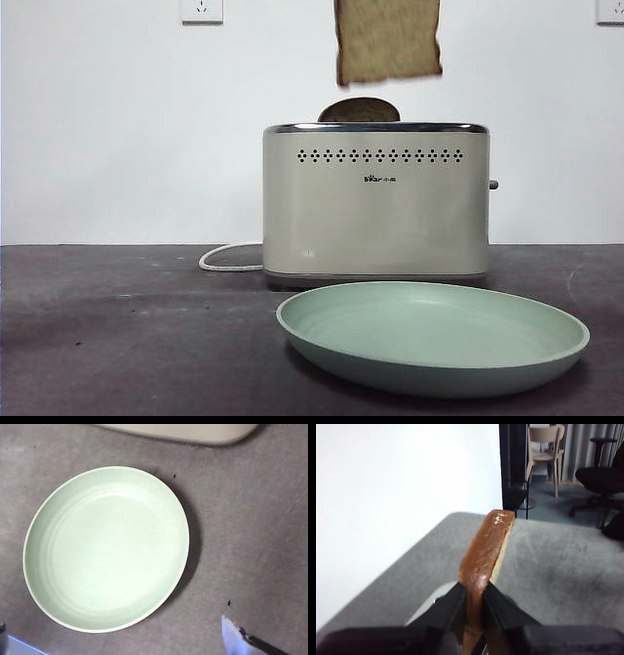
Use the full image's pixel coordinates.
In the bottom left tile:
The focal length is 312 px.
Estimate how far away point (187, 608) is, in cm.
33.3
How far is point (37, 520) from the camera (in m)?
0.386
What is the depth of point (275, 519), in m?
0.331
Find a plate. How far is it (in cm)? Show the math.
Position in the image: (106, 548)
Opposite edges: (44, 612), (168, 487)
Apparent size = √((168 - 44)² + (612 - 487)²) = 176 px
Real size ≈ 19.8 cm
Depth = focal length × real size / apparent size = 312 × 19.8 / 176 = 35.1 cm
